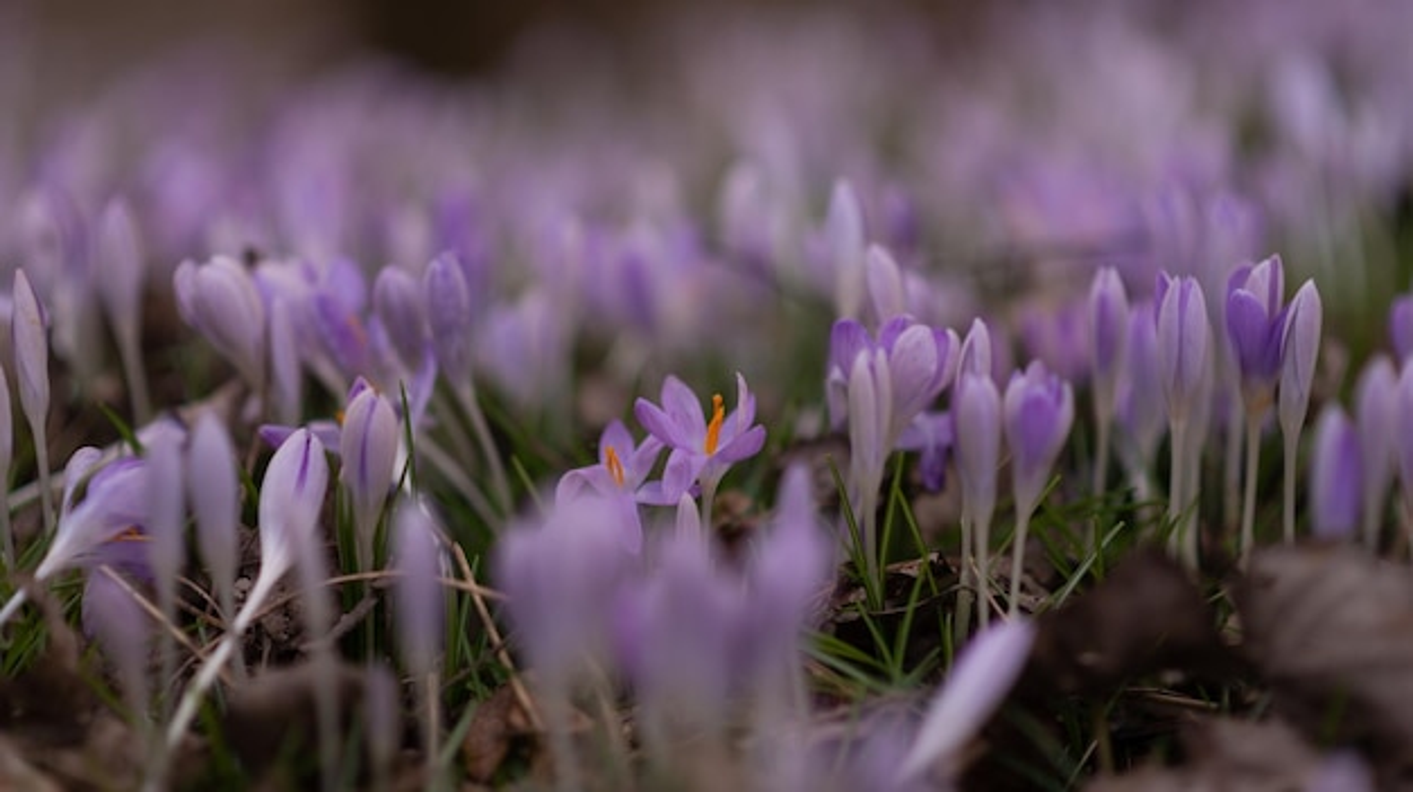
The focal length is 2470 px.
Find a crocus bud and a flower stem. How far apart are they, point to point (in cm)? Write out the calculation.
Crocus bud: pixel (215, 504), depth ≈ 64.5 cm
Flower stem: pixel (1251, 486), depth ≈ 73.7 cm
Difference across the image ≈ 29.0 cm
Depth difference = 73.7 - 64.5 = 9.2 cm
Distance = √(difference across the image² + depth difference²) = √(29.0² + 9.2²) = 30.4 cm
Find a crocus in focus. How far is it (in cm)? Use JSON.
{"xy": [1296, 384], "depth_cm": 73.2}
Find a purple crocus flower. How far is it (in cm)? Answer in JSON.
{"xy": [1032, 447], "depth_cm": 70.1}
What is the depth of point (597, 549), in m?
0.585
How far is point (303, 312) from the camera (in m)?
0.820
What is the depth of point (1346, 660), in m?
0.642
